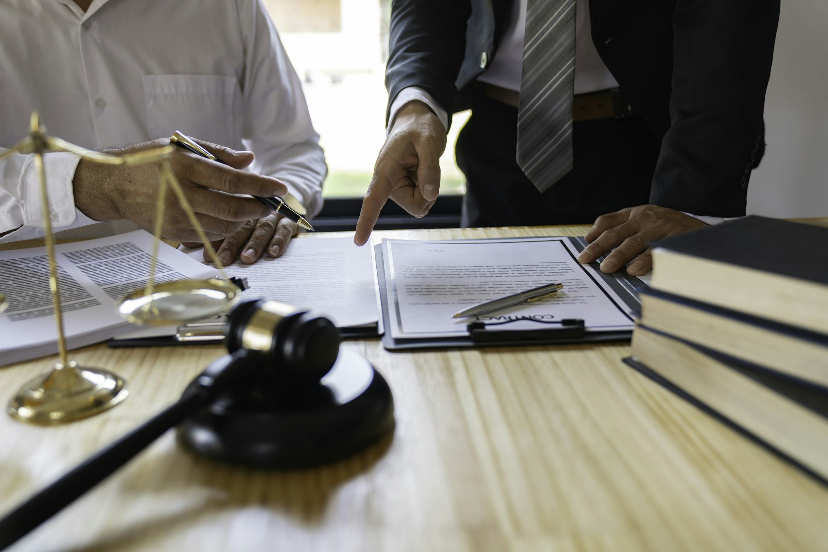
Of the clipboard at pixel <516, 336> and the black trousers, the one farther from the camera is the black trousers.
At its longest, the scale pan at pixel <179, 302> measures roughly 81 millimetres.
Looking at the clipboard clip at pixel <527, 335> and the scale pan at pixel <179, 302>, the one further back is the clipboard clip.
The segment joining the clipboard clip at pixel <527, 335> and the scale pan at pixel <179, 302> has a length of 264 millimetres.
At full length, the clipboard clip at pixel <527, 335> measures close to 91 millimetres.
